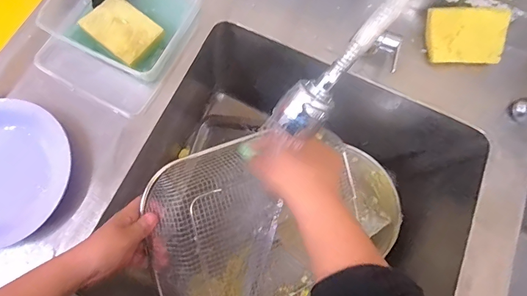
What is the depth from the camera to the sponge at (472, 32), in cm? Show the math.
Edge pixels: (424, 35), (506, 35)
True span across the view ≈ 12.5 cm
Span in pixels = 506 - 424 = 82 px
Focal length ≈ 370 px
Distance = focal length * true span / span in pixels = 370 * 12.5 / 82 = 56.4 cm
